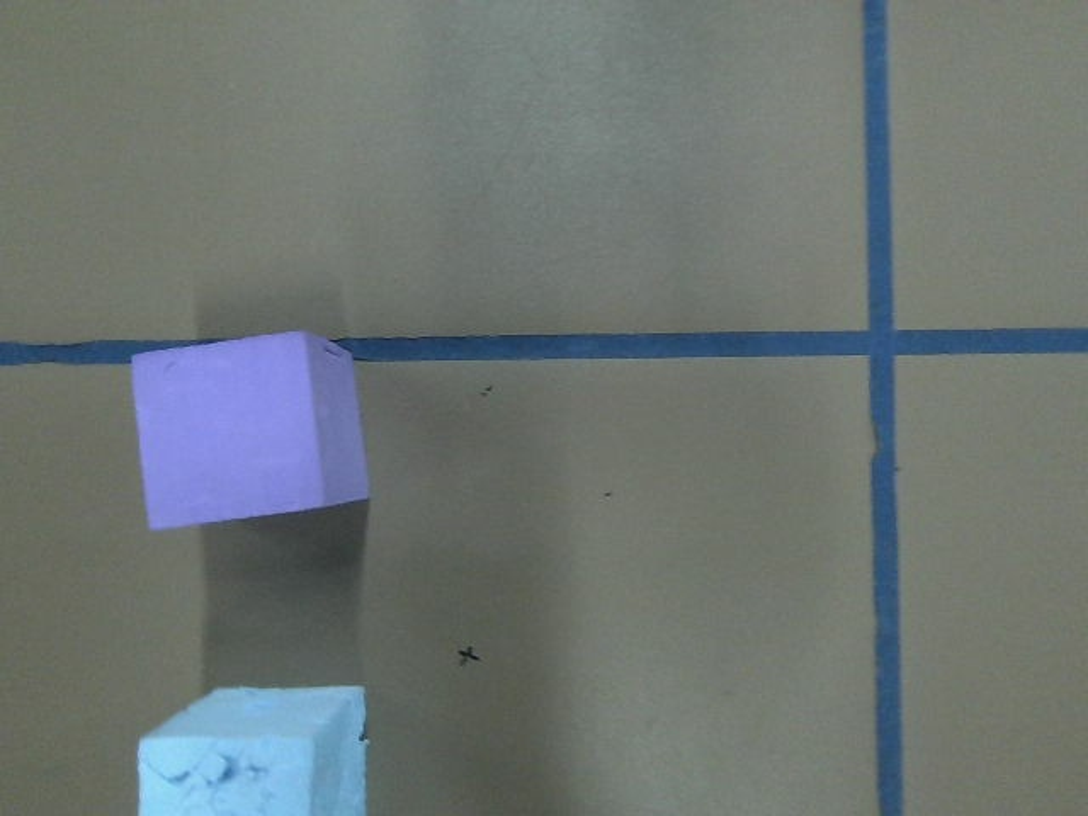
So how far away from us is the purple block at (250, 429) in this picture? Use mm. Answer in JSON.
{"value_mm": 260}
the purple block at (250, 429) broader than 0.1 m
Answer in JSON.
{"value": false}
